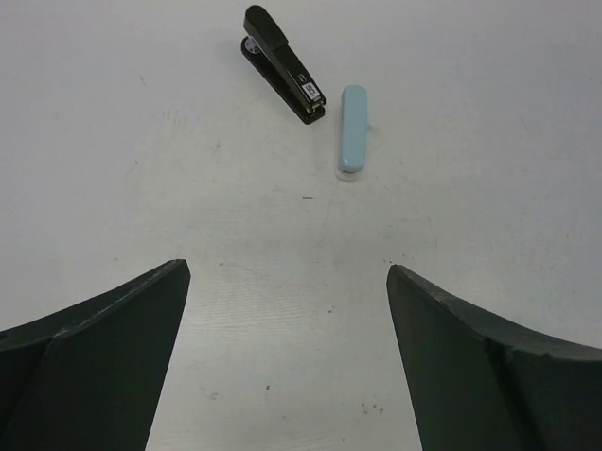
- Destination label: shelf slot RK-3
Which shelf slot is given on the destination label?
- The label gives shelf slot RK-3.
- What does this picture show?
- A black stapler and a pale blue oblong object lie on a light, slightly marked surface, with two dark gripper fingers reaching in from the bottom corners.
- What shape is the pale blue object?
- Oblong with rounded ends
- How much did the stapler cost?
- Can't tell from the photo
- Give me the depth of the pale blue oblong bar at 352,129. Roughly is fine.
- Roughly 420 millimeters
- Say whether the spot at pixel 205,148 is located less than 600 millimeters from the camera that shot this.
- Yes
- The slim black desk stapler at 281,64 or the spot at pixel 396,369, which one's closer?
- The spot at pixel 396,369
